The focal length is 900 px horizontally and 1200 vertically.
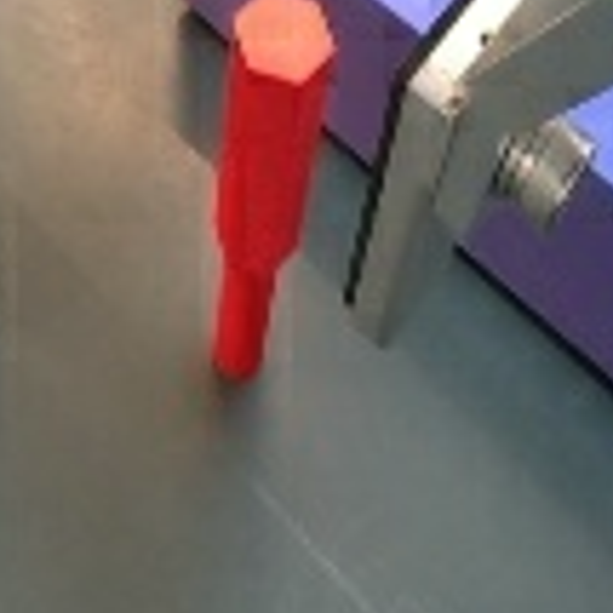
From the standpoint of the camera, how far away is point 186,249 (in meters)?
0.29

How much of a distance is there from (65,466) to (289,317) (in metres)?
0.08

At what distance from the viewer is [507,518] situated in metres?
0.27

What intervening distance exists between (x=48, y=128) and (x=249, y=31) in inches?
5.15

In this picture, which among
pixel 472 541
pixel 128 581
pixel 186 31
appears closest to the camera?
pixel 128 581

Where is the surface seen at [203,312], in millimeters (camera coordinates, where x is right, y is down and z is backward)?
(-32, 1, -278)

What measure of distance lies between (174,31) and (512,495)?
16.7 cm

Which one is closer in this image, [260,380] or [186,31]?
[260,380]

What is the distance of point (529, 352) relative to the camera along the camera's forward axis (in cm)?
29.2

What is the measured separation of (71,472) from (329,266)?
97 millimetres

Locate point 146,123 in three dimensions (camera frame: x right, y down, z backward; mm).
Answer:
(-56, -48, -306)

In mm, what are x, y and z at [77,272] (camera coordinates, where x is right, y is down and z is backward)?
(-72, -8, -276)

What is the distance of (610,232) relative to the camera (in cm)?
26.0

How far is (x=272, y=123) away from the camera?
0.642 feet

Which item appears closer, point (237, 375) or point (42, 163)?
point (237, 375)

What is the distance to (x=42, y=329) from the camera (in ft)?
0.87

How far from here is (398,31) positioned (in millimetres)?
272

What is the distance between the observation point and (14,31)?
0.32 m

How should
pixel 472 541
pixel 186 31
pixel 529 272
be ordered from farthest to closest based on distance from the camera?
pixel 186 31 → pixel 529 272 → pixel 472 541

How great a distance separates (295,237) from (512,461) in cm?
9.1

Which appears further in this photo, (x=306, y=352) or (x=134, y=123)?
(x=134, y=123)

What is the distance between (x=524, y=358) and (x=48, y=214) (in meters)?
0.15

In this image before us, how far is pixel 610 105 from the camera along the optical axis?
0.27 m
